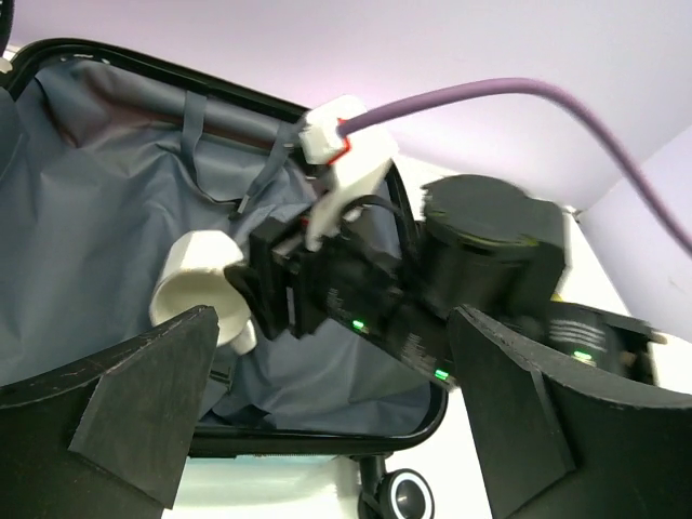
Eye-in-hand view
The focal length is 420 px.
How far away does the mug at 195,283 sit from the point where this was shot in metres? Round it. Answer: Somewhere near 0.38 m.
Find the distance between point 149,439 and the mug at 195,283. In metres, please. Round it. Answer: It's about 0.30 m.
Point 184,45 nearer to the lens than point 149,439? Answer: no
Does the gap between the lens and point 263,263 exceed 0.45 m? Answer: no
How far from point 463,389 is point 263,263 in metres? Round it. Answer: 0.15 m or so.
